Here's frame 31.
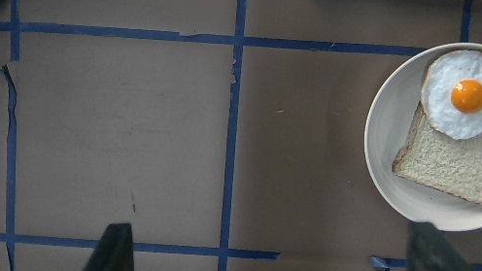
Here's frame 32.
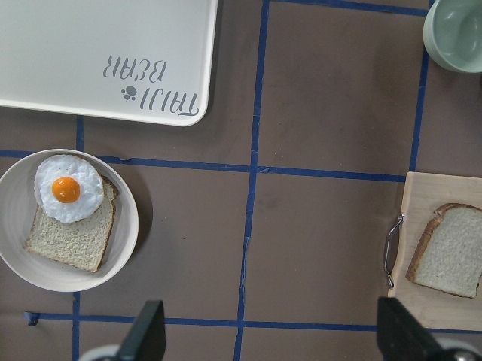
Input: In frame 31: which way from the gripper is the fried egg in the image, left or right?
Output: Right.
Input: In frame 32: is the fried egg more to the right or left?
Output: Left.
